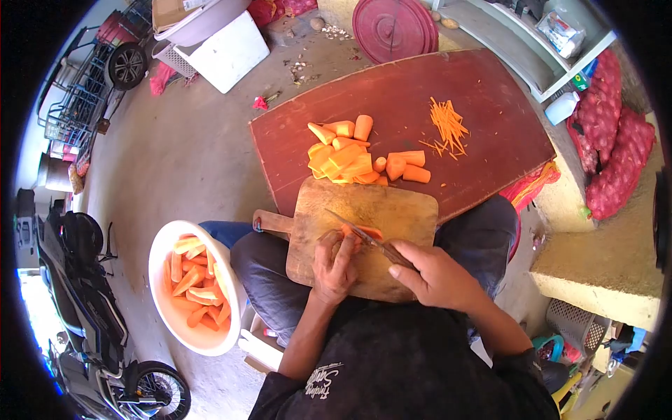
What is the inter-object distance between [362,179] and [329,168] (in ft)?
0.228

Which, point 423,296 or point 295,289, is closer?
point 423,296

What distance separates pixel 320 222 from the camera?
44.1cm

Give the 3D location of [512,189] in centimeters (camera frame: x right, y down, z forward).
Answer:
(54.6, -9.9, 53.3)

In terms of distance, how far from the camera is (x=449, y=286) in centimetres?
25.0

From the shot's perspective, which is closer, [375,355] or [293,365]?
[375,355]

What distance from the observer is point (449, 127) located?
1.430 ft

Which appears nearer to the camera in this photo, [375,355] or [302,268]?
[375,355]

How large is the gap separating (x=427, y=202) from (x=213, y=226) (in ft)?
2.142

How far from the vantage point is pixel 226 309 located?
463mm

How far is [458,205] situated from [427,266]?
10.10 inches

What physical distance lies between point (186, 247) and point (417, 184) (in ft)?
1.985

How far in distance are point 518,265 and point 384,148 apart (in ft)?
3.106

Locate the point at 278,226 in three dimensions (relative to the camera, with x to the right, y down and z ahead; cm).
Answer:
(-14.2, 1.3, 45.0)

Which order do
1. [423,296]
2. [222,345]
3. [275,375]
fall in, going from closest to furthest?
[423,296], [275,375], [222,345]

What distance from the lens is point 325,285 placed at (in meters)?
0.347

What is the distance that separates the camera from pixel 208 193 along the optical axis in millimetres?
942

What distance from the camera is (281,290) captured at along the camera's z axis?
1.389 feet

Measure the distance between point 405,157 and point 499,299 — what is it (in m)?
0.891

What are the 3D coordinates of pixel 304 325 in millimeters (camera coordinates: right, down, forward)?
(-78, 207, 381)

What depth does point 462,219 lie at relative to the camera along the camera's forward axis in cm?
51.0

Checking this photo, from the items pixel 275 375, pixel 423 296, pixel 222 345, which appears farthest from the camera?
pixel 222 345

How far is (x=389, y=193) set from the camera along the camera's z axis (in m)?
0.425
